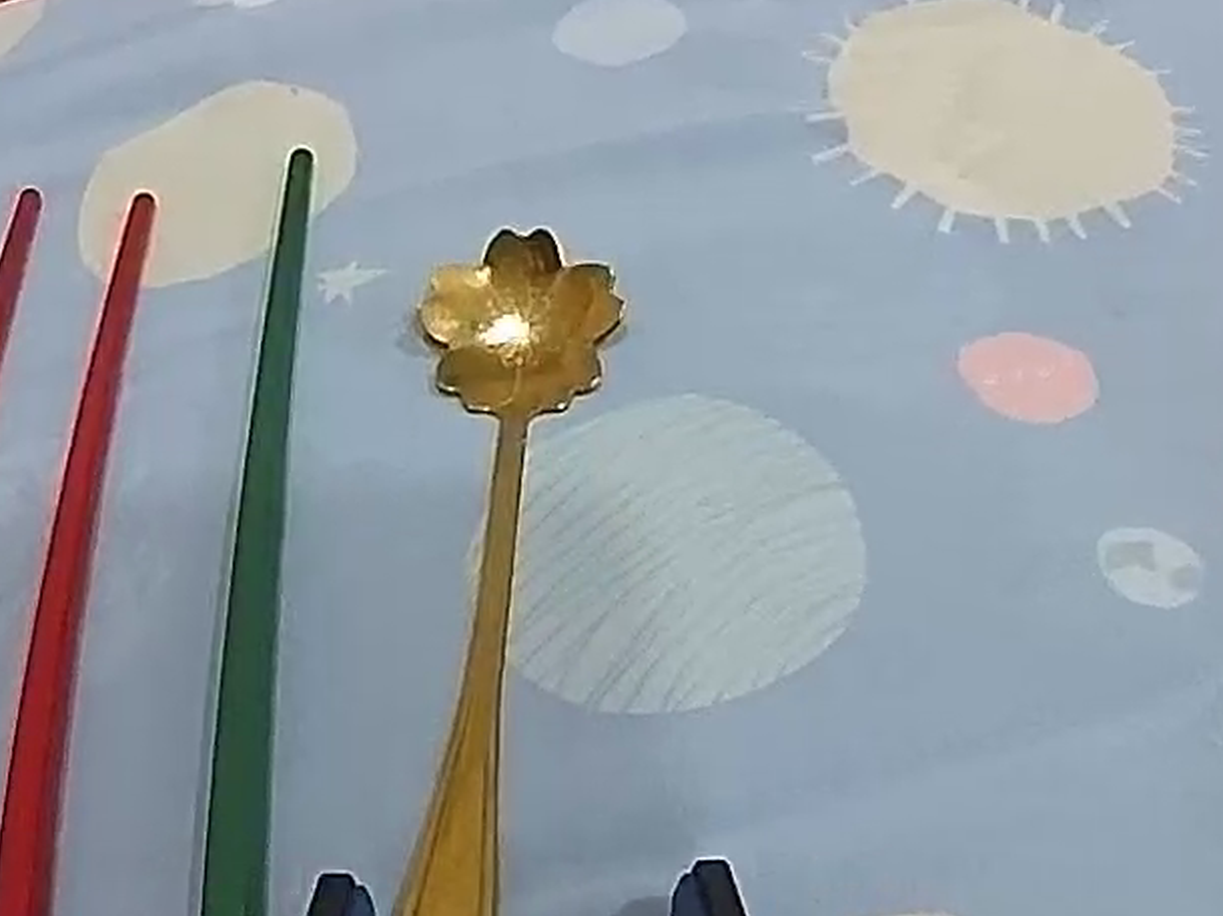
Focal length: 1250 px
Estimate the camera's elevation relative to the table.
126 millimetres.
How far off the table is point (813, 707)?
0 millimetres.
